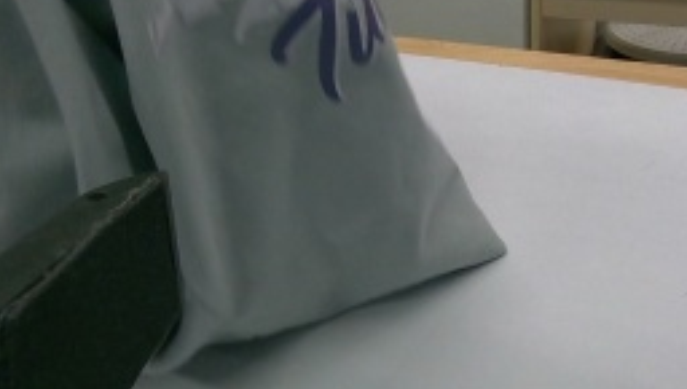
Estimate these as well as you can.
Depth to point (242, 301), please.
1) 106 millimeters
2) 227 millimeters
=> 2)
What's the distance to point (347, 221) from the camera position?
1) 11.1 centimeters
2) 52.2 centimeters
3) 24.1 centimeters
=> 3)
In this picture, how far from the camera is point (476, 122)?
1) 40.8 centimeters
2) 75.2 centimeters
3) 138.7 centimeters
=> 1)
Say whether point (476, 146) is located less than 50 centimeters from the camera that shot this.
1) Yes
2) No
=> 1)
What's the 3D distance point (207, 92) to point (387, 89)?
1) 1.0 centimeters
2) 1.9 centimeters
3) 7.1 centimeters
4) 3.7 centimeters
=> 3)
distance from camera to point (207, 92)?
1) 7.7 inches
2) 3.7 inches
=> 1)
